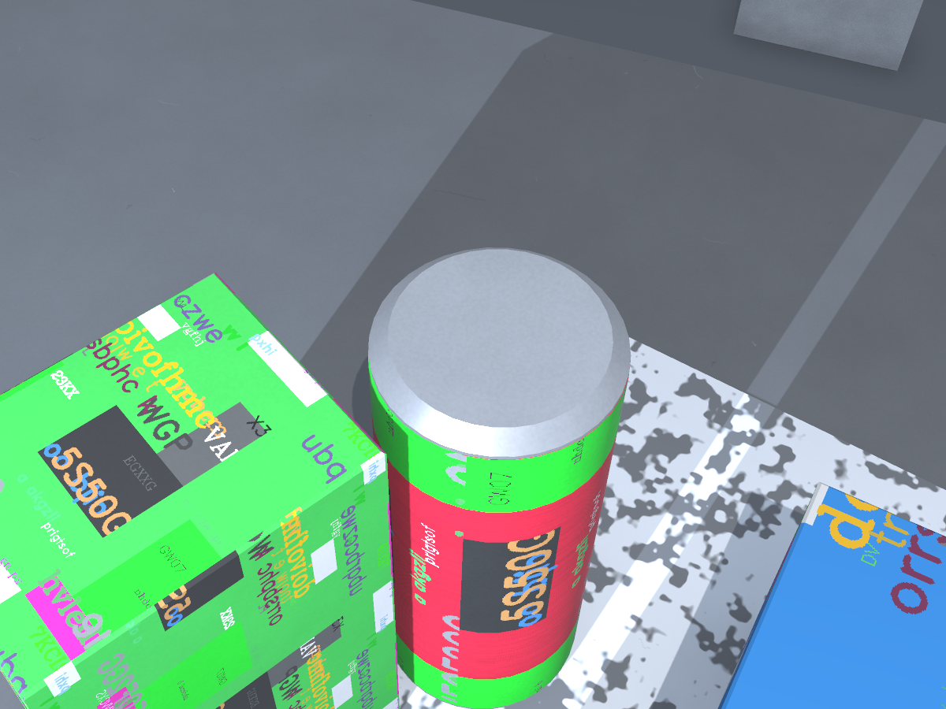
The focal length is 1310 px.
Q1. Where along the depth axis is the can near (493, 463), counting from the camera? Report lengths in metres.
A1. It's about 0.250 metres away.

Q2. What's the as-the-crow-flies distance from the surface at (72, 656) to the can near (493, 463)? Report lengths in metres.
A2. About 0.083 metres, straight-line.

Q3. How much is the distance from the surface at (554, 509) to the surface at (393, 527)? Report lengths in metres.
A3. It comes to 0.043 metres.

